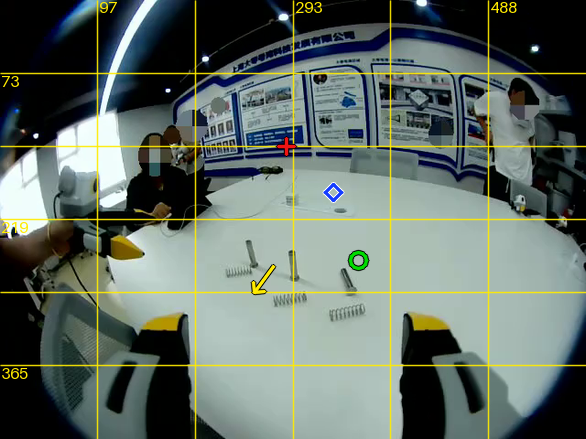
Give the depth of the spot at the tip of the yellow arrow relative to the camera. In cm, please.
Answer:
The camera sees the spot at the tip of the yellow arrow at a depth of 31.0 cm.
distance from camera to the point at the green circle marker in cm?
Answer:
In this image, the depth of the point at the green circle marker is roughly 36.6 cm.
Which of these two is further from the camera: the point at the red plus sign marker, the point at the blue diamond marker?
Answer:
Between the point at the blue diamond marker and the point at the red plus sign marker, the one that lies farther from the camera is the point at the red plus sign marker.
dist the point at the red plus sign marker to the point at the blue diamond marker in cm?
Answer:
Measured point to point, the point at the red plus sign marker and the point at the blue diamond marker are 200.3 cm apart.
